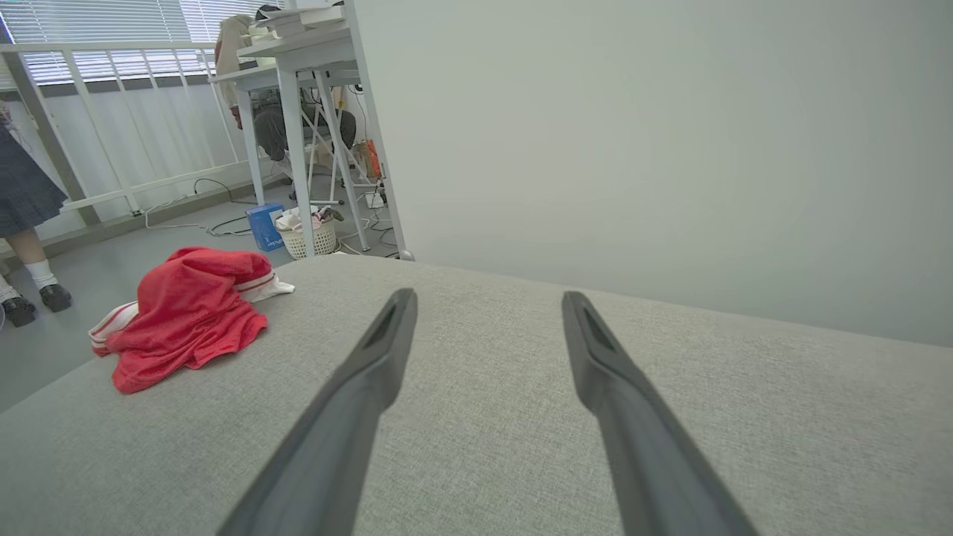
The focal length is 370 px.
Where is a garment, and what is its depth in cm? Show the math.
Location: (187, 316)
Edges: (153, 269), (219, 356)
Apparent span = √((219 − 153)² + (356 − 269)²) = 109 px
True span ≈ 10.8 cm
Depth = focal length × true span / apparent span = 370 × 10.8 / 109 = 36.7 cm
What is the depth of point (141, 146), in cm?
243.5
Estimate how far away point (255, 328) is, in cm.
39.9
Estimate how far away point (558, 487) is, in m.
0.217
